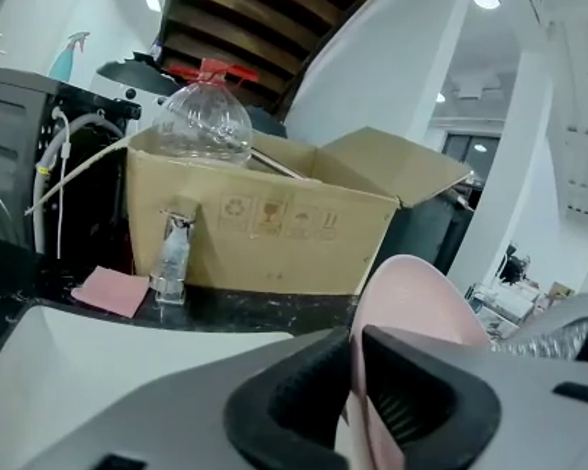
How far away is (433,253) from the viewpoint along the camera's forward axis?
3.614 ft

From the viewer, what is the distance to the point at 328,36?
1.266 metres

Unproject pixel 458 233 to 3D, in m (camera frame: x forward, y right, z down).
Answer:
(1.274, 1.155, 0.008)

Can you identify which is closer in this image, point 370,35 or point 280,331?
point 280,331

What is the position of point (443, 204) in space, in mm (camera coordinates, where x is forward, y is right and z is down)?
(962, 778, -153)

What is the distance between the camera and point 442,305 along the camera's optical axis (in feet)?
0.504

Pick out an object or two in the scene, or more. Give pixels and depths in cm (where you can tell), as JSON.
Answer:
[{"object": "pink cloth", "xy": [109, 291]}, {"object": "small tap", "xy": [174, 255], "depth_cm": 33.5}, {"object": "clear plastic bottle", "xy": [204, 122]}, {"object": "open cardboard box", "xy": [259, 221], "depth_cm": 40.2}]

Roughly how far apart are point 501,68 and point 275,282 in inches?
241.16

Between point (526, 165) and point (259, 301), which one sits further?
point (526, 165)

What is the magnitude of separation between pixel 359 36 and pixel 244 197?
5.331 ft

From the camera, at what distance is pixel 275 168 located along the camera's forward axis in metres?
0.655

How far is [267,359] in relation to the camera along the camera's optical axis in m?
0.084

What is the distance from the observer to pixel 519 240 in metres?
3.364

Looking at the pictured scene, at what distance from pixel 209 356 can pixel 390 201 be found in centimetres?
44.7

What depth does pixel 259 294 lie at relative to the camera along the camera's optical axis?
47.9cm

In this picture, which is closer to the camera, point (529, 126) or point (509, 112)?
point (529, 126)

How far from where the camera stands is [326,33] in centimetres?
125.3

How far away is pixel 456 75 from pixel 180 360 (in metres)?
6.862
